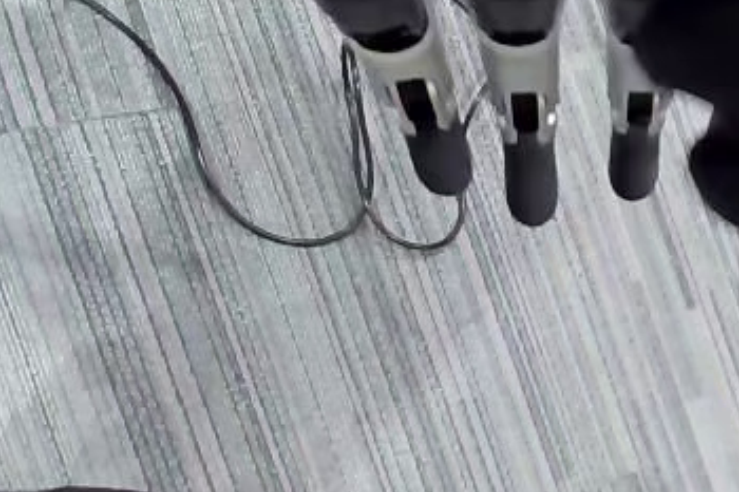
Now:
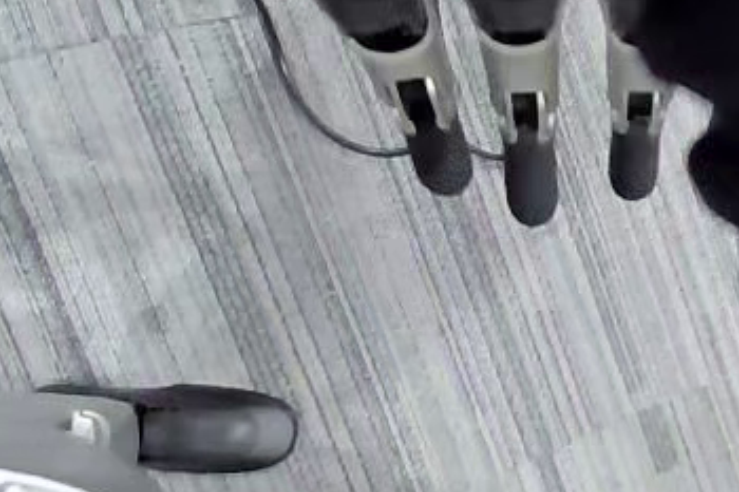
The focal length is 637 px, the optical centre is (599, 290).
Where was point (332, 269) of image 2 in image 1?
[242, 360]
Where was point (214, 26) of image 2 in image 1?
[131, 119]
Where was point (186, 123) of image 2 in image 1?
[94, 213]
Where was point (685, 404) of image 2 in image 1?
out of view
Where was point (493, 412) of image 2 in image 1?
out of view
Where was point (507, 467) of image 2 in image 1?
out of view
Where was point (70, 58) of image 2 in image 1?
out of view
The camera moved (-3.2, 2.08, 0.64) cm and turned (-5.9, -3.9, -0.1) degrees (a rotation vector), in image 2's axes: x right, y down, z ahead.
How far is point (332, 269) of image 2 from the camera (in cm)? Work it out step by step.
Match in image 1: (242, 360)
Lens distortion: small
With the camera's turn undone = (242, 360) rotated by (5.9, 3.9, 0.1) degrees = (299, 292)
Shift in x = 299 - 332 = -33 px
Pixels from centre = 299 - 599 = -300 px
Depth = (focal length * move right - pixels from centre * move ahead) / shift = (637 * (-3.2) - (-300) * 0.64) / (-33) = (-2038.4 - (-192)) / (-33) = -1846.4 / (-33) = 56.0 cm
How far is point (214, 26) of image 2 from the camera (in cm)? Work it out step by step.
Match in image 1: (131, 119)
Lens distortion: small
With the camera's turn undone = (131, 119) rotated by (5.9, 3.9, 0.1) degrees = (181, 55)
Shift in x = 181 - 214 = -33 px
Pixels from centre = 181 - 599 = -418 px
Depth = (focal length * move right - pixels from centre * move ahead) / shift = (637 * (-3.2) - (-418) * 0.64) / (-33) = (-2038.4 - (-267.52)) / (-33) = -1770.88 / (-33) = 53.7 cm
